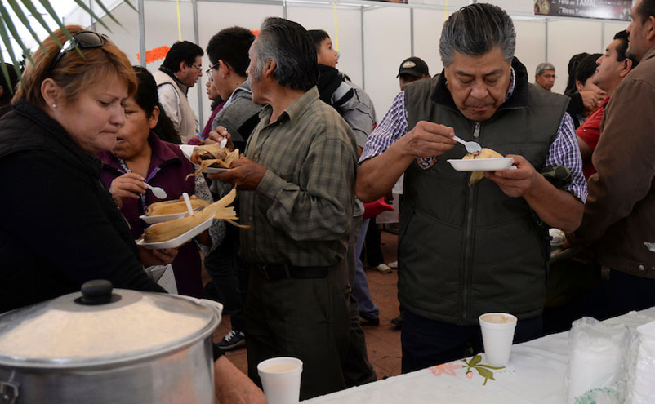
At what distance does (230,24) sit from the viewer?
6.55 m

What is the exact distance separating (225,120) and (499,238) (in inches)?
74.3

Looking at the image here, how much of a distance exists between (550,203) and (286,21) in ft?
4.12

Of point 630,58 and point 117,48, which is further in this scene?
point 630,58

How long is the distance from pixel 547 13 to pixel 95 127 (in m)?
7.39

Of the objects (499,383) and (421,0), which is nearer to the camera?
(499,383)

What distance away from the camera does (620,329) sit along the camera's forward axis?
1.36 meters

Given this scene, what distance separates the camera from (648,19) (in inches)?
93.7

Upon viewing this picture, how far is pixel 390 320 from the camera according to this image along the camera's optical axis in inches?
181

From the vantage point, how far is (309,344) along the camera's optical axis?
2389 mm

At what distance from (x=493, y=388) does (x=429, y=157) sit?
0.82 m

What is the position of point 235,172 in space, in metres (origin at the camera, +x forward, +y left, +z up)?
(2.16, 0.32, 0.10)

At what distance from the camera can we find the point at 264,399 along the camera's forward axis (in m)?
1.16

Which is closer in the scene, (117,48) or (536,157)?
(117,48)

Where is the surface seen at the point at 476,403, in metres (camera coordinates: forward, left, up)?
(1.42, -0.34, -0.47)

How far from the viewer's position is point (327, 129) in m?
2.33

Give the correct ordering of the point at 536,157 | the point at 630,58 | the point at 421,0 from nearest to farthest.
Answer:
the point at 536,157
the point at 630,58
the point at 421,0

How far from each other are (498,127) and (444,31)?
14.1 inches

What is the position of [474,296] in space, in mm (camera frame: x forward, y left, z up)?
(1987, -479, -307)

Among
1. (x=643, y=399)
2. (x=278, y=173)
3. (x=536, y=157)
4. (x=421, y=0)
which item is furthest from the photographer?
(x=421, y=0)

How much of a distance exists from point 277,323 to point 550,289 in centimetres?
119

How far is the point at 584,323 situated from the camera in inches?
55.6

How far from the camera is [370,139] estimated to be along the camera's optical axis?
7.23ft
